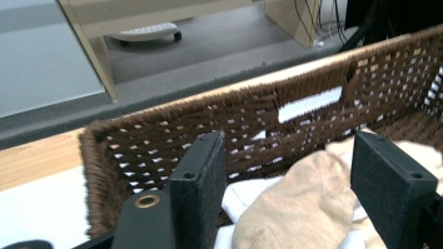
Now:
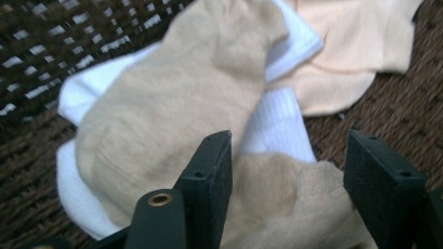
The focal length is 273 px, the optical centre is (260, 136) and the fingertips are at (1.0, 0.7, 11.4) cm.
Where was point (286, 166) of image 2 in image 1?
out of view
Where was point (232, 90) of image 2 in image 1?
[329, 226]
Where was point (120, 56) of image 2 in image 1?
[255, 178]
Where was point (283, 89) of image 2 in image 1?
[357, 231]
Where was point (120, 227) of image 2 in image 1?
out of view
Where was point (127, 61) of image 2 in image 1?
[261, 184]
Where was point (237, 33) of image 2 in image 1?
[333, 187]
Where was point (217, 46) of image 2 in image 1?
[322, 194]
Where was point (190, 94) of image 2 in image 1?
[304, 221]
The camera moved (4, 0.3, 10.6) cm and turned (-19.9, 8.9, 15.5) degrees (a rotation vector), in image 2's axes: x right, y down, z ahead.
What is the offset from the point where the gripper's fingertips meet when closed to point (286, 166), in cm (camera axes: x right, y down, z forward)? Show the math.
In image 1: out of view, so can't triangulate
Depth by eye ≈ 12.7 cm
Right of the camera = (x − centre x) × depth ÷ focal length = (286 − 260) × 12.7 ÷ 273 = 1.2 cm
Down from the camera = (y − centre y) × depth ÷ focal length = (166 − 136) × 12.7 ÷ 273 = 1.4 cm
Offset = (right, down, depth) − fingertips = (1.2, 1.4, 12.7) − (1.0, 0.7, 11.4) = (0.2, 0.7, 1.3) cm
Is that point where the fingertips would close? maybe
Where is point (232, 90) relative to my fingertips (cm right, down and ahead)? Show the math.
In image 1: (329, 226)
Lens distortion: small
Without the rotation = (329, 226) rotated by (19.9, -8.9, -15.5) degrees = (291, 113)
Parallax in x = 291 − 232 = 59 px
Pixels from centre = 291 − 260 = 31 px
Depth = (focal length × move right − pixels from centre × move ahead) ÷ parallax = (273 × 4 − 31 × 10.6) ÷ 59 = (1092 − 328.6) ÷ 59 = 763.4 ÷ 59 = 12.9 cm
Right of the camera = (x − centre x) × depth ÷ focal length = (232 − 260) × 12.9 ÷ 273 = -1.3 cm
Down from the camera = (y − centre y) × depth ÷ focal length = (90 − 136) × 12.9 ÷ 273 = -2.2 cm
Offset = (right, down, depth) − fingertips = (-1.3, -2.2, 12.9) − (1.0, 0.7, 11.4) = (-2.3, -2.9, 1.5) cm
Is that point where the fingertips would close? no
